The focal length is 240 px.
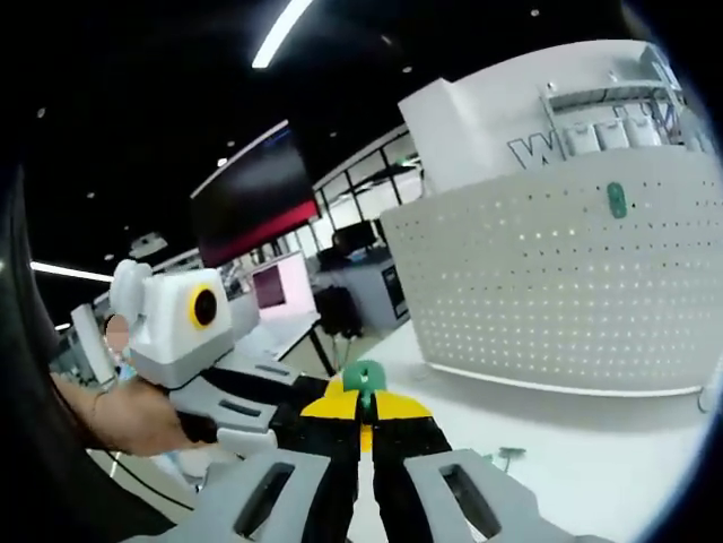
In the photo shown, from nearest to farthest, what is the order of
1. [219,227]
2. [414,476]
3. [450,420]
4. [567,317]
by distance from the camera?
1. [414,476]
2. [567,317]
3. [450,420]
4. [219,227]

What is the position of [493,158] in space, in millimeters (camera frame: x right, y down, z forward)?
(1431, -1361, 2168)

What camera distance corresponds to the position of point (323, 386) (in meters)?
0.15

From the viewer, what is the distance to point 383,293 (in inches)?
100.01

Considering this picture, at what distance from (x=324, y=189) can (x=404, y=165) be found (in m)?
2.31

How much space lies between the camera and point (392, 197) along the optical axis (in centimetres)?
406.0

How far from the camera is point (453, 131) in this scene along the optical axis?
216.5 cm

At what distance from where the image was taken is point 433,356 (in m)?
0.51

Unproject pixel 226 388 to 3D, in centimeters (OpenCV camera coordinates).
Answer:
(-9.3, 7.3, 12.9)

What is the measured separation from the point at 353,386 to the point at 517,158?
282.6 cm

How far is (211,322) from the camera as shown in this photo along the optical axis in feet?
0.42

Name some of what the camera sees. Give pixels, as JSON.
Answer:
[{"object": "desk", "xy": [588, 453]}]

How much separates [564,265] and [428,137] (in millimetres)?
2769

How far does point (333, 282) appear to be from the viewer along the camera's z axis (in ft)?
9.61

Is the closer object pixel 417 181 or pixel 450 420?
pixel 450 420

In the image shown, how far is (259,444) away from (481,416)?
1.255ft

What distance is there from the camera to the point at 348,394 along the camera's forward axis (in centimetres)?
10.4

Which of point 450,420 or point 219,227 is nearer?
point 450,420
